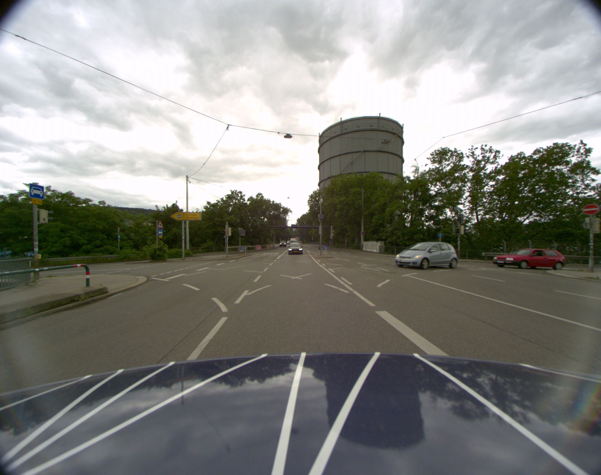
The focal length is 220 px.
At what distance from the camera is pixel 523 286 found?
8.14m

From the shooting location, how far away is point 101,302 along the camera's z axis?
21.2ft

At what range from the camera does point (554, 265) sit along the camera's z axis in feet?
47.1

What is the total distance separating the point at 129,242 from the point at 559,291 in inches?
1394

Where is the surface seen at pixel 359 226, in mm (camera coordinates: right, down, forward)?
(11936, -2198, 44053)

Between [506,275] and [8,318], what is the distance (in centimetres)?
1767

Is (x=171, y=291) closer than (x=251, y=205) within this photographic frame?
Yes

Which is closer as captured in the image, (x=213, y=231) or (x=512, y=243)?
(x=512, y=243)

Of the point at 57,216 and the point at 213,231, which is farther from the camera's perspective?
the point at 213,231

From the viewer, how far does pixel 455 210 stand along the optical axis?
1135 inches

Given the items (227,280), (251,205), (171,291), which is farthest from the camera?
(251,205)

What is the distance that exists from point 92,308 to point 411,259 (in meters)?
13.7

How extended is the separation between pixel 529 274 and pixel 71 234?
39.2 metres

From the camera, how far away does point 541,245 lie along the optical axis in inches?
976

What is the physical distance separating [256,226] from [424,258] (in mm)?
45798

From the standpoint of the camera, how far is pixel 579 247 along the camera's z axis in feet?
79.2

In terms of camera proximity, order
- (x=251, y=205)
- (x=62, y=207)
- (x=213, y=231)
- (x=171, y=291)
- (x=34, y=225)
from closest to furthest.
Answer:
(x=171, y=291)
(x=34, y=225)
(x=62, y=207)
(x=213, y=231)
(x=251, y=205)

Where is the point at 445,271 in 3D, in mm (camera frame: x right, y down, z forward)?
(7976, 1893, 11868)

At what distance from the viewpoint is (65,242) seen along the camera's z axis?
22.7m

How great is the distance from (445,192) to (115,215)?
4095 centimetres

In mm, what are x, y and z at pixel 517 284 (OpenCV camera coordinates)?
(8441, 1838, 8292)

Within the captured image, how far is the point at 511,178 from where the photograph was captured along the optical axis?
1046 inches

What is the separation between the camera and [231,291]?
740 cm
